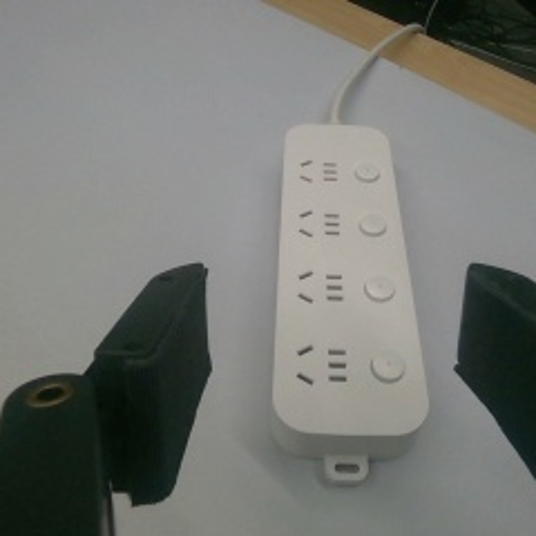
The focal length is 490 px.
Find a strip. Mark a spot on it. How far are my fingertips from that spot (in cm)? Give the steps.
Where the fingertips would meet: pixel (319, 296), depth ≈ 11.2 cm
Strip: pixel (351, 293), depth ≈ 23.7 cm
Ahead = object depth - fingertip depth = 23.7 - 11.2 = 12.5 cm
Right of the fingertips ≈ 2.6 cm
Down from the fingertips ≈ 0.6 cm
Total distance = √(ahead² + right² + down²) = √(12.5² + 2.6² + 0.6²) = 12.8 cm
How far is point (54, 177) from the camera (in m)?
0.326
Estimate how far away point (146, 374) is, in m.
0.069
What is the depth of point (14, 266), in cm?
28.0
